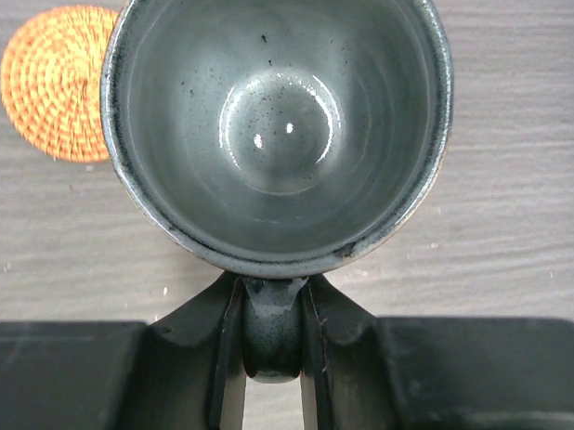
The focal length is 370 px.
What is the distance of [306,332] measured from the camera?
0.082 metres

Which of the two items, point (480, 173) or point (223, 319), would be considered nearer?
point (223, 319)

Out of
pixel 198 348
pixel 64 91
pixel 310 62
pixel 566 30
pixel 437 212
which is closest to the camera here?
pixel 198 348

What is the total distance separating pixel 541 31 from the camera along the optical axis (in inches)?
11.72

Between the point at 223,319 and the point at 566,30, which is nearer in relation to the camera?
the point at 223,319

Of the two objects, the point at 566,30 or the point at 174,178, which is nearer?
the point at 174,178

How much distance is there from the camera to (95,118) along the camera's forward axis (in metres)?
0.222

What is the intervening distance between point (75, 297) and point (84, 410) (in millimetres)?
223

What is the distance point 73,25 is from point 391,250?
0.836 ft

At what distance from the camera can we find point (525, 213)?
0.284 m

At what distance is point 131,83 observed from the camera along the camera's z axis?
0.270 ft

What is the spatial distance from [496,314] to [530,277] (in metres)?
0.041

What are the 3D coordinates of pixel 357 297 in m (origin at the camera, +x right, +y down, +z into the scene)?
(0.048, 0.057, 0.253)

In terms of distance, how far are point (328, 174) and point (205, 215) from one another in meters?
0.041

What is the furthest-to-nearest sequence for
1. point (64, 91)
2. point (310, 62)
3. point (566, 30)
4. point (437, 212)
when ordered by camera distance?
1. point (566, 30)
2. point (437, 212)
3. point (64, 91)
4. point (310, 62)

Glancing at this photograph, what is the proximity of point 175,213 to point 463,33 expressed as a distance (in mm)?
291

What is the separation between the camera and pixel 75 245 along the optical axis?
0.220 m

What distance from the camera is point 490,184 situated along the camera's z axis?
0.280m

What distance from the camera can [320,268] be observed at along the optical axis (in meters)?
0.087

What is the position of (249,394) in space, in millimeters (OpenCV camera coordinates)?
(-25, 117, 235)

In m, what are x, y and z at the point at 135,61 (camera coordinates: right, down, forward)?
(-0.035, -0.035, 0.082)

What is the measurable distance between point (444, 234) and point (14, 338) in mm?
275

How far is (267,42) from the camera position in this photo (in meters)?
0.106
